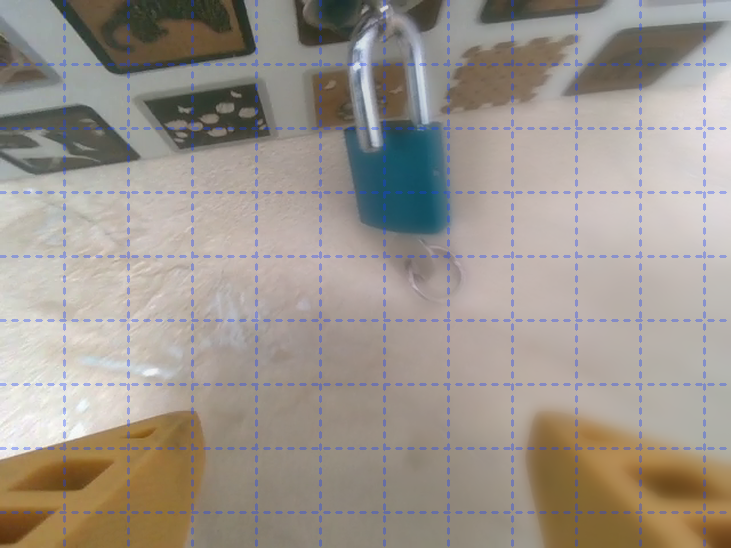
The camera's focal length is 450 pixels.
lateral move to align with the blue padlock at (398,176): Right: 0.7 cm.
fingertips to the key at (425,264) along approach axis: 4.3 cm.
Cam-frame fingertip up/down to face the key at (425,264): Up.
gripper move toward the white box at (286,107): Left: 2.1 cm / up: 5.8 cm / forward: 5.1 cm.
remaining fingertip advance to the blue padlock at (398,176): 3.2 cm.
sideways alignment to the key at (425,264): Right: 1.6 cm.
